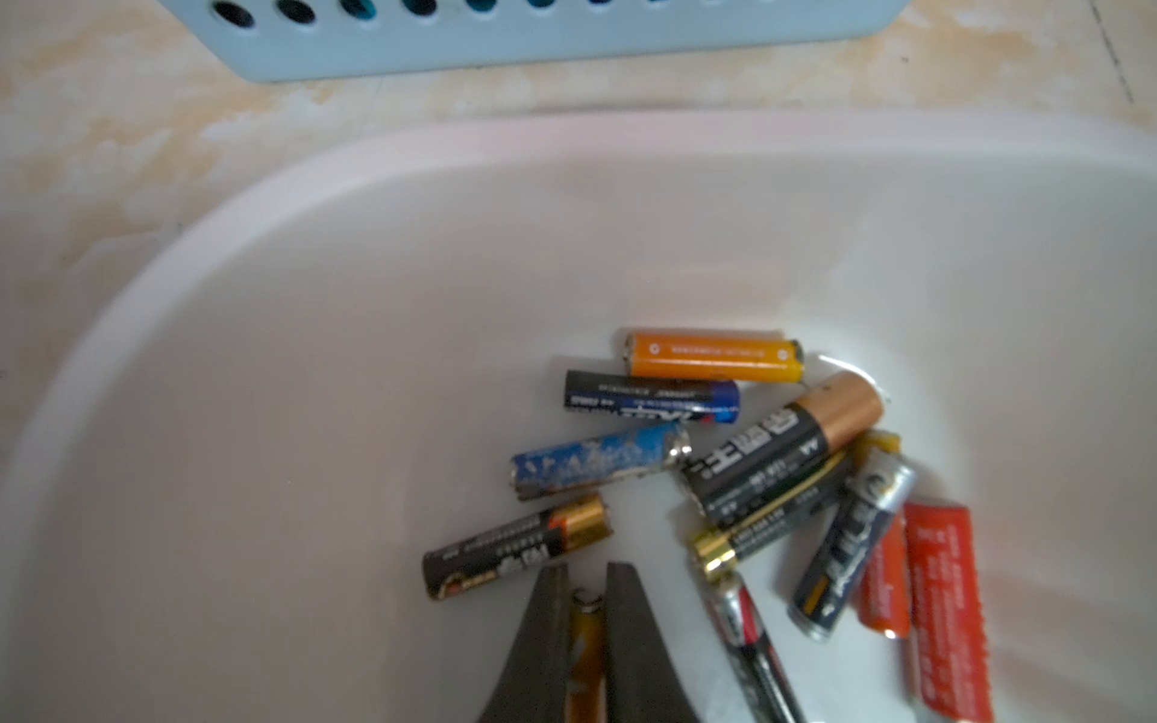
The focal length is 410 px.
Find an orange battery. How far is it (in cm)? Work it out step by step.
Position in the image: (660, 355)
Edge pixels: (625, 353), (802, 360)
Apparent size = sqrt((802 - 625)^2 + (360 - 353)^2) = 177 px
Physical size ≈ 4.4 cm
Distance = focal length * physical size / apparent size = 410 * 4.4 / 177 = 10.2 cm
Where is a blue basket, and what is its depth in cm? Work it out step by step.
Position in the image: (275, 38)
Edge pixels: (201, 40), (810, 40)
Apparent size = 810 - 201 = 609 px
Physical size ≈ 16.4 cm
Distance = focal length * physical size / apparent size = 410 * 16.4 / 609 = 11.0 cm
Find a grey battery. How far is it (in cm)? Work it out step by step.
Position in the image: (881, 485)
Edge pixels: (800, 628), (896, 457)
Apparent size = sqrt((896 - 800)^2 + (628 - 457)^2) = 196 px
Physical size ≈ 4.4 cm
Distance = focal length * physical size / apparent size = 410 * 4.4 / 196 = 9.2 cm
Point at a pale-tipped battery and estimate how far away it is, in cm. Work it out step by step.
Position in the image: (588, 463)
Edge pixels: (510, 479), (689, 441)
Apparent size = sqrt((689 - 510)^2 + (479 - 441)^2) = 183 px
Physical size ≈ 4.5 cm
Distance = focal length * physical size / apparent size = 410 * 4.5 / 183 = 10.1 cm
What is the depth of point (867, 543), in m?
0.094
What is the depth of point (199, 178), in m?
0.116
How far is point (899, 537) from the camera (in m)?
0.095
